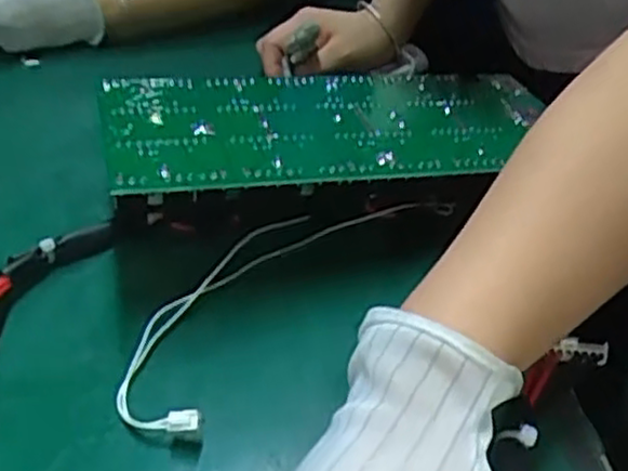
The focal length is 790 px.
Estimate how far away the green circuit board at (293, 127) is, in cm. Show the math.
Endpoints: (100, 124), (535, 122)
Physical span ~ 26.3 cm
Span in pixels = sqrt((535 - 100)**2 + (124 - 122)**2) = 435 px
Distance from the camera = focal length * physical span / span in pixels = 790 * 26.3 / 435 = 47.8 cm
